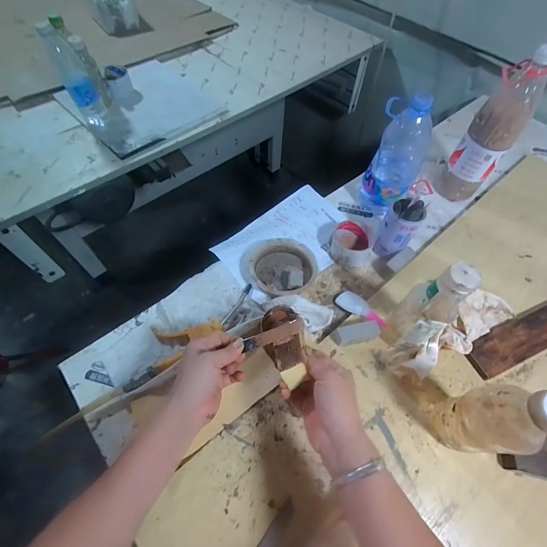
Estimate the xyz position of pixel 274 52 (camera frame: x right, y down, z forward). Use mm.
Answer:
(2, -777, 1073)

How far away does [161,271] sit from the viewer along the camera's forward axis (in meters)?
1.613

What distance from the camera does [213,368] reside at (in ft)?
1.174

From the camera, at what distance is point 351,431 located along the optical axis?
30.5 centimetres

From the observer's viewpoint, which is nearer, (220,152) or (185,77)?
(185,77)

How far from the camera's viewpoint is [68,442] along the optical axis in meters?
1.202

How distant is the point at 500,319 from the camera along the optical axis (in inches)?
21.72

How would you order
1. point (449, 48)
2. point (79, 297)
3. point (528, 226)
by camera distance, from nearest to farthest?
point (528, 226), point (449, 48), point (79, 297)

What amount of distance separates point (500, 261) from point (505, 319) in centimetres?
14.7

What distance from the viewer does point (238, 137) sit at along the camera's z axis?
1.508 metres

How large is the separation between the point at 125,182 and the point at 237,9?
3.186 feet

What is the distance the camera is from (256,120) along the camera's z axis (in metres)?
1.497

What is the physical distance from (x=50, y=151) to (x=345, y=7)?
1.243 metres

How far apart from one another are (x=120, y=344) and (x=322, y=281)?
0.386 m

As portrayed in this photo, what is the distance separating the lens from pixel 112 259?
1.402m

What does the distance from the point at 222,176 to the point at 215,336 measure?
4.840 feet

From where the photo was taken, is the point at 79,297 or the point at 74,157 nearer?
the point at 74,157

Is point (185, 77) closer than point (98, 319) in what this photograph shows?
Yes

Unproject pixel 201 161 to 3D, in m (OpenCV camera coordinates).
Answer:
(-0.333, -0.514, 1.399)

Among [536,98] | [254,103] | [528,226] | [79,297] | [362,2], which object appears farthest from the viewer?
[79,297]

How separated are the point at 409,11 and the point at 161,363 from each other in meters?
1.316

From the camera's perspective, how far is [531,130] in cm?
91.2

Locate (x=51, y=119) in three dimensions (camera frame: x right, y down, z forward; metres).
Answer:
(-0.573, -0.399, 0.788)
